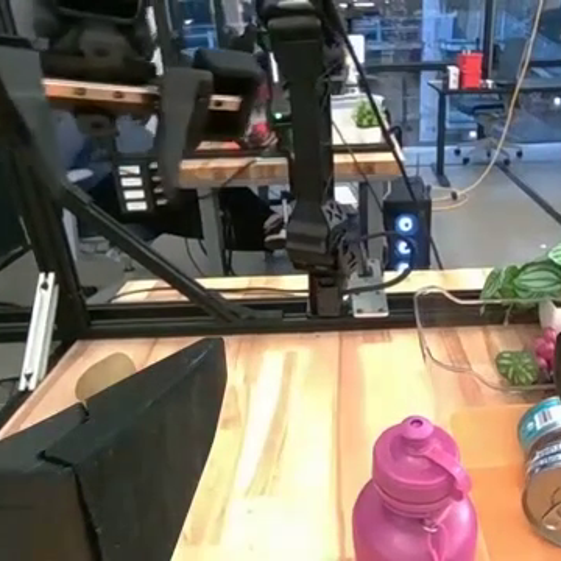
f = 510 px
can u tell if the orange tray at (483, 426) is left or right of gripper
right
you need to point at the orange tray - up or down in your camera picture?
down
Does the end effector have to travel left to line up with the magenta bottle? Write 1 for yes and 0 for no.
0
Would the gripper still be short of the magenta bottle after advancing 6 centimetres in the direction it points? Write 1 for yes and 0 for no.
1
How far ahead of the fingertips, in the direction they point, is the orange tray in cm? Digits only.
29.4
